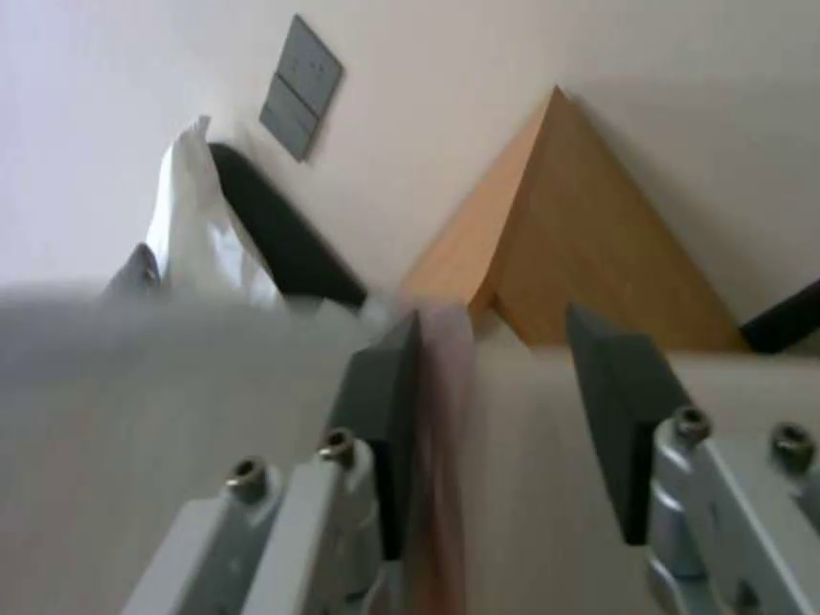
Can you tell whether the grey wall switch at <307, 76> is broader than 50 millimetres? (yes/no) yes
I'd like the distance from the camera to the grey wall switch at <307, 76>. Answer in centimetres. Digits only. 70.5
